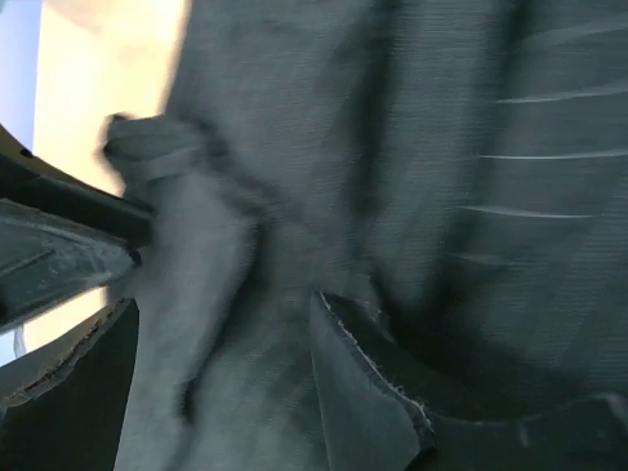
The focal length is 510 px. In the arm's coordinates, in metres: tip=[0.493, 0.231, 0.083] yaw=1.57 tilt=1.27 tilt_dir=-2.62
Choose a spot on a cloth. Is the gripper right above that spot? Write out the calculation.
Cloth: pixel (402, 129)
Spot straight below the gripper: (302, 303)
Offset right in the image ≈ 0.042 m
Offset up in the image ≈ 0.046 m
Image right, in the arm's axes = (cos(yaw), sin(yaw)) = (cos(1.57), sin(1.57)) = (0.001, 1.000)
Image up, in the arm's axes = (-sin(yaw), cos(yaw)) = (-1.000, 0.001)
Move = offset right × image right + offset up × image up = 0.042 × (0.001, 1.000) + 0.046 × (-1.000, 0.001) = (-0.046, 0.042) m
New position = tip + move = (0.493, 0.231) + (-0.046, 0.042) = (0.447, 0.273) m
Length of the move = √((-0.046)² + 0.042²) = 0.062 m
Lined up (within 0.02 m)? 0.062 ≥ 0.02, so no
